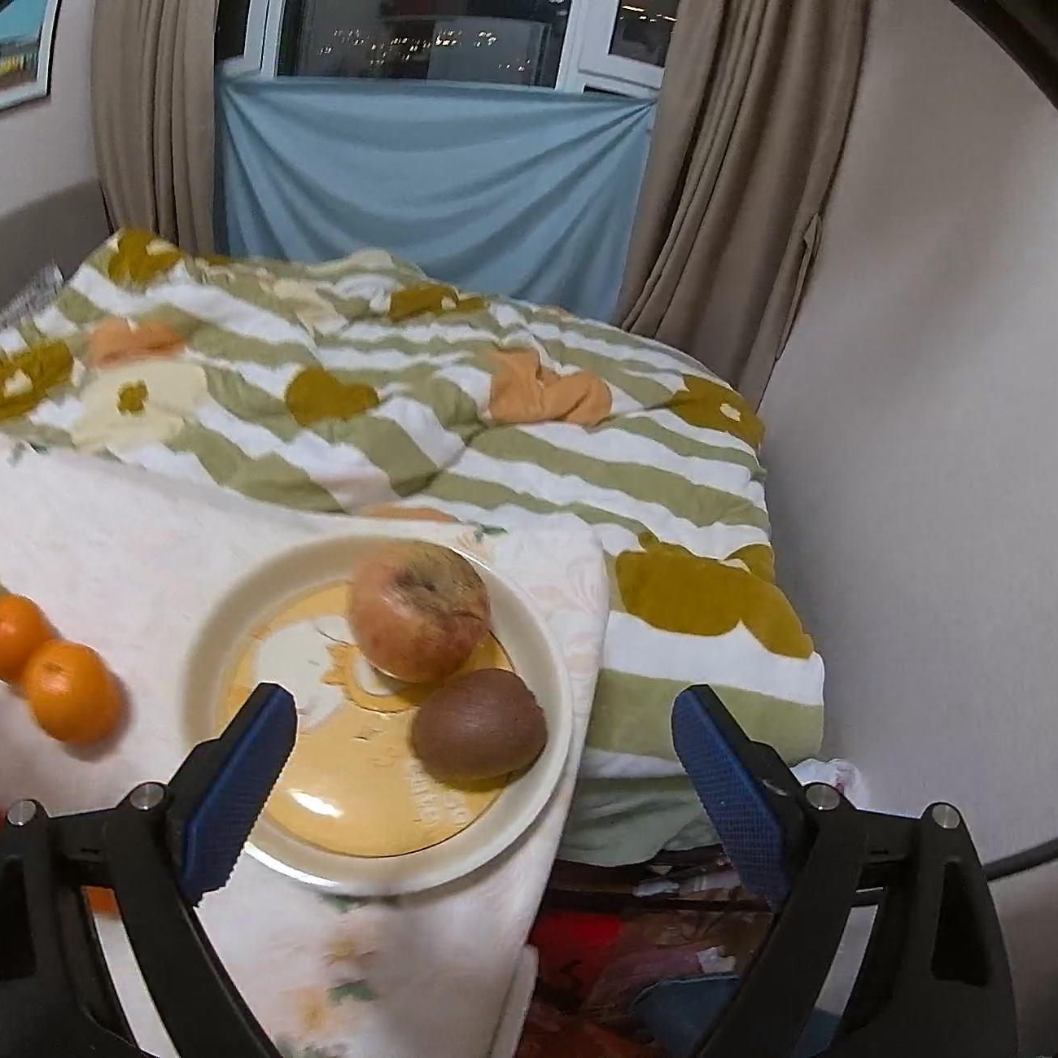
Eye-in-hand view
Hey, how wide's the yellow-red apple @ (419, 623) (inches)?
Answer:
approximately 2.7 inches
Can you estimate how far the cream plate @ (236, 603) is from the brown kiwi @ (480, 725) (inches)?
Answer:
approximately 5.9 inches
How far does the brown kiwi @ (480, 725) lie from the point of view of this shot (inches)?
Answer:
approximately 8.4 inches
